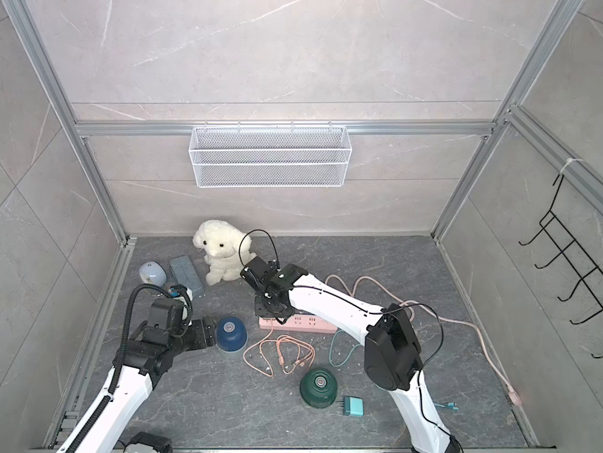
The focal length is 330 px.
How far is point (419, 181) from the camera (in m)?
1.095
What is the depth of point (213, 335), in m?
0.741
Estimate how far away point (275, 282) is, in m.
0.672
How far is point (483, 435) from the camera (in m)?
0.803
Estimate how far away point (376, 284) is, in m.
1.087
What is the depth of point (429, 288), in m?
1.084
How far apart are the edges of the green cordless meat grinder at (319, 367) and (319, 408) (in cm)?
9.1
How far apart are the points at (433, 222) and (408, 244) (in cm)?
14.1
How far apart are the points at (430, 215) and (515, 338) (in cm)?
49.2
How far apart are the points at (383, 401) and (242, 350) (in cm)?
39.0
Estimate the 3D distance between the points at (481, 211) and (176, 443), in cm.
111.4
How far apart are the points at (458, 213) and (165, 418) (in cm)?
114.3
